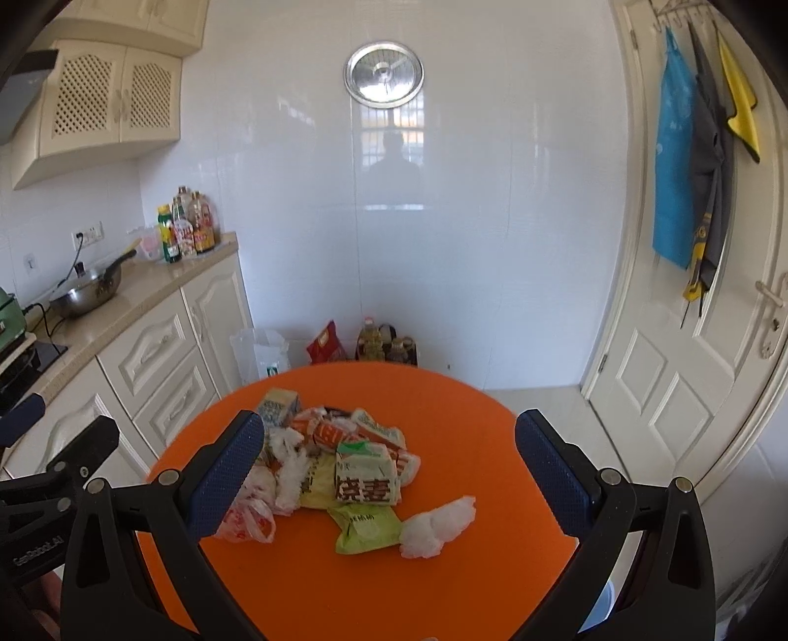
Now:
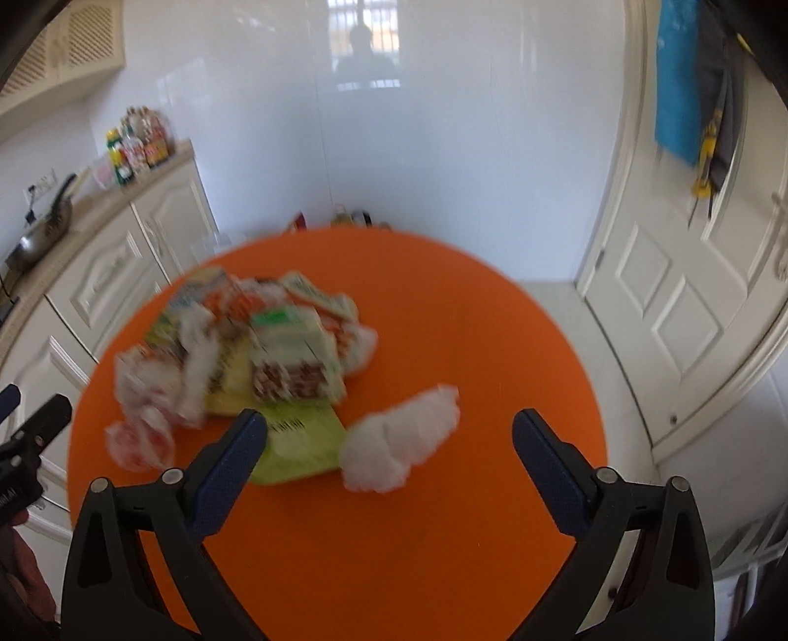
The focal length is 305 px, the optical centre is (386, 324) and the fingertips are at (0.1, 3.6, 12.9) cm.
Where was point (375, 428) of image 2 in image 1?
[425, 520]
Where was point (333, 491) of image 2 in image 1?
[394, 558]
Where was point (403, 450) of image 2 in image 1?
[441, 533]
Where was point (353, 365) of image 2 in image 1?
[405, 479]
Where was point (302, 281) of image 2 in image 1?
[367, 417]
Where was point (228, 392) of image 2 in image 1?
[314, 493]
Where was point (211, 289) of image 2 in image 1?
[291, 412]
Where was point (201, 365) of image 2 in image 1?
[294, 473]
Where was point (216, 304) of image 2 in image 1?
[305, 430]
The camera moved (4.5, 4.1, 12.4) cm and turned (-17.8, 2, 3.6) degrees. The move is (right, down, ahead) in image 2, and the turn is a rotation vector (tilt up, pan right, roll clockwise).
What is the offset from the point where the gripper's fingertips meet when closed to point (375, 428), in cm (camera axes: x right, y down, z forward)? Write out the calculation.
Match in image 1: (425, 520)
Lens distortion: too large to triangulate
Estimated depth ≈ 17.9 cm
Right of the camera ≈ -0.7 cm
Down from the camera ≈ 6.4 cm
From the fingertips = (right, down, depth) - fingertips = (-0.7, 6.4, 17.9) - (0.1, 3.6, 12.9) = (-0.8, 2.8, 5.0) cm
Between the fingers? no
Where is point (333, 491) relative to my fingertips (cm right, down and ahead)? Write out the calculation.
Match in image 1: (394, 558)
Lens distortion: too large to triangulate
Estimated depth ≈ 18.1 cm
Right of the camera ≈ -3.5 cm
Down from the camera ≈ 11.3 cm
From the fingertips = (right, down, depth) - fingertips = (-3.5, 11.3, 18.1) - (0.1, 3.6, 12.9) = (-3.6, 7.7, 5.2) cm
Between the fingers? no
